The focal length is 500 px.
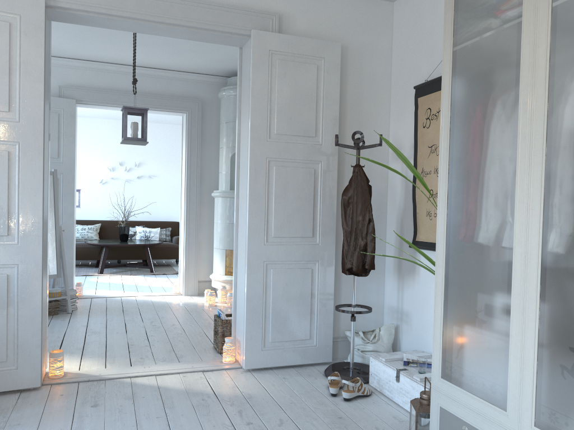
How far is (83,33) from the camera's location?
488 centimetres

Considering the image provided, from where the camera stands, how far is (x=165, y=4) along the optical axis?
126 inches

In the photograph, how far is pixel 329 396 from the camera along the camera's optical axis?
3.04m

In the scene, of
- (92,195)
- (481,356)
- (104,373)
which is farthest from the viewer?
(92,195)

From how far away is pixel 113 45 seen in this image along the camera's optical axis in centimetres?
522

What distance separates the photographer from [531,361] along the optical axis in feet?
5.30

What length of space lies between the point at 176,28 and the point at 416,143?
1797 mm

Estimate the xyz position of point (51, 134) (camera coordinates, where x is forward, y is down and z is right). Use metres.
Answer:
(5.67, -1.03, -2.69)

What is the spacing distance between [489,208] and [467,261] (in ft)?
1.69

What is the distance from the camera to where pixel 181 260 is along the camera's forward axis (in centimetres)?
644

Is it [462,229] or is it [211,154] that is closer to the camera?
[462,229]

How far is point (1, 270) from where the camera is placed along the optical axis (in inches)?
114

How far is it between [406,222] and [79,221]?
295 inches

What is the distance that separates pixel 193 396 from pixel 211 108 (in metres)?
4.27

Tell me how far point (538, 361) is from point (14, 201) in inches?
147

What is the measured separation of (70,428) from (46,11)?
2.41 m

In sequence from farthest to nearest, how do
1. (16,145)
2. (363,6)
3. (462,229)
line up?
(462,229), (363,6), (16,145)

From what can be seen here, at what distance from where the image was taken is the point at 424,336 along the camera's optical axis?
3388mm

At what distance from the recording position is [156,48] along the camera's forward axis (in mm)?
5309

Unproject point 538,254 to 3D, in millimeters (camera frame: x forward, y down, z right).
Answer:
(1594, 97, 808)

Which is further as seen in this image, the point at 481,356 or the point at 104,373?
the point at 481,356

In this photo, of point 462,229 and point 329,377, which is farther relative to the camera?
point 462,229

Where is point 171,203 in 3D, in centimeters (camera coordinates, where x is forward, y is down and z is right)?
(1017, -42, -237)
